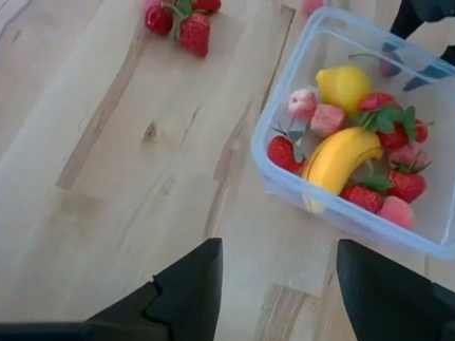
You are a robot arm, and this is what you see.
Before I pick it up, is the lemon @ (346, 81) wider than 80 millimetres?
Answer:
no
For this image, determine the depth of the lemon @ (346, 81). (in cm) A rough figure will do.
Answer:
30 centimetres
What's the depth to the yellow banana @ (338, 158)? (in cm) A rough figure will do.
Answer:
27 centimetres
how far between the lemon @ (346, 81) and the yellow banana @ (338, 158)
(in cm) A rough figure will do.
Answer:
7 centimetres
